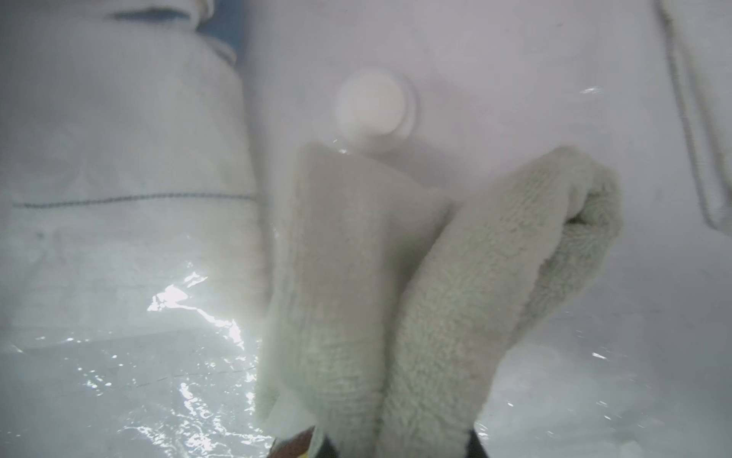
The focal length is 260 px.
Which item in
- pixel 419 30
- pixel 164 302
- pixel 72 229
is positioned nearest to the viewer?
pixel 72 229

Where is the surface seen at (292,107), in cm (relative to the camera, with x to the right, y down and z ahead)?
(-5.1, -7.8, 17.3)

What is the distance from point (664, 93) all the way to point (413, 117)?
7.59 inches

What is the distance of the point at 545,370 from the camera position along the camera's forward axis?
0.575 ft

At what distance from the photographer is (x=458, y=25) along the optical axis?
18.7cm

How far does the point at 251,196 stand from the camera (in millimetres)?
155

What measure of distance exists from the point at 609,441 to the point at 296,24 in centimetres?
34.2

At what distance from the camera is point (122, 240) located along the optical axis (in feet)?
0.44

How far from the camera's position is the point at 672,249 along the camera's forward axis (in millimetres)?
184

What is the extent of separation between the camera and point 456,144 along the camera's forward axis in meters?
0.18

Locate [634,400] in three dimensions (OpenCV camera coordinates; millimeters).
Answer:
(185, 109, 177)

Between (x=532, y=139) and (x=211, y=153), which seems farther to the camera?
(x=532, y=139)

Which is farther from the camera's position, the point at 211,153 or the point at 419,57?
the point at 419,57

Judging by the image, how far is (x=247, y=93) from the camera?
166 mm

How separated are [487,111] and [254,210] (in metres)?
0.17

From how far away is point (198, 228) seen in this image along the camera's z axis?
0.14 meters

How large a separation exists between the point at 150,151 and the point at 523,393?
26.5 centimetres
